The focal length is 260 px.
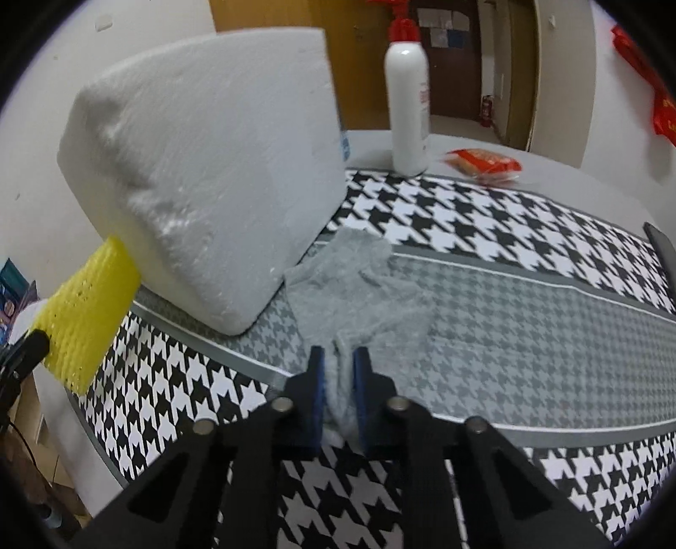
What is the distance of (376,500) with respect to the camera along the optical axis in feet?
0.271

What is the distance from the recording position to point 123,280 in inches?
5.18

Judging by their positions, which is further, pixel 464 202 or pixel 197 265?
pixel 464 202

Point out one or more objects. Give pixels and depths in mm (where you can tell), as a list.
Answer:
- red snack packet (481,163): 228 mm
- grey fuzzy cloth (364,279): 165 mm
- red cap (404,31)
- white foam block (203,169): 96 mm

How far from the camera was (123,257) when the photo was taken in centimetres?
13.0

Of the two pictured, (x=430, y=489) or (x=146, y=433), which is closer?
(x=430, y=489)

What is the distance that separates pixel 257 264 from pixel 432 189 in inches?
7.20

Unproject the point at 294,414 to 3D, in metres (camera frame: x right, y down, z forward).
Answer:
(-0.014, 0.046, 0.075)

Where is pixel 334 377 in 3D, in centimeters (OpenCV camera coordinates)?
(-0.2, 5.2, 12.5)

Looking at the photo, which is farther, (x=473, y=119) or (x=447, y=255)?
(x=473, y=119)

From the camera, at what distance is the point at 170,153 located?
0.256 feet

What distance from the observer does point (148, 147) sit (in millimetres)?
68

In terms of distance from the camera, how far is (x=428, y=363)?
0.412 feet

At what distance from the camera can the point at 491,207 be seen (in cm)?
20.6

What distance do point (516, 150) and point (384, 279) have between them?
0.340 m

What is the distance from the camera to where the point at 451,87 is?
2.519 metres

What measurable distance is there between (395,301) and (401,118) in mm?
178

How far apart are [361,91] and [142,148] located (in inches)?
75.25
